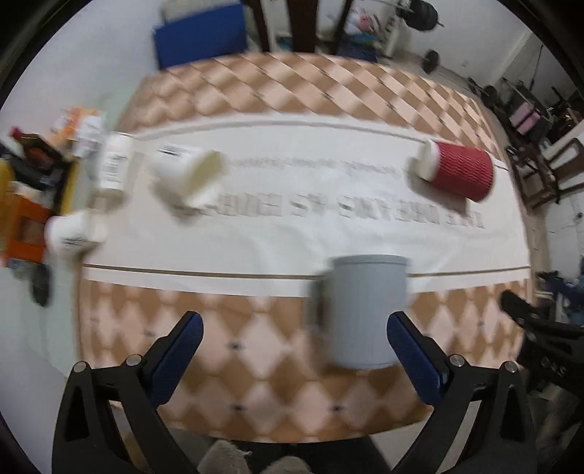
### When you look at this photo, can you tell me which of the two, the white paper cup at (190, 175) or the grey ribbed mug at (365, 310), is positioned farther away from the camera that took it?
The white paper cup

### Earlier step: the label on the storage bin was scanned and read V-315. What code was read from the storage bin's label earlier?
The storage bin's label read V-315.

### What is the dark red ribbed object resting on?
The table's cloth

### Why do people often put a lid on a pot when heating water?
A lid keeps the heat in, so the water boils sooner.

### Quick check: how far is the grey ribbed mug at (365, 310) from the spot at (223, 305)?
168 mm

### Measure the white paper cup at (190, 175) to the red ribbed paper cup at (456, 171), straight line.
359 mm

### Find the distance between the spot at (378, 412) and the camera.
232 mm

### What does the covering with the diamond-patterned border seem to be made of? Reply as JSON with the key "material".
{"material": "fabric"}

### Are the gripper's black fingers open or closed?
Wide open

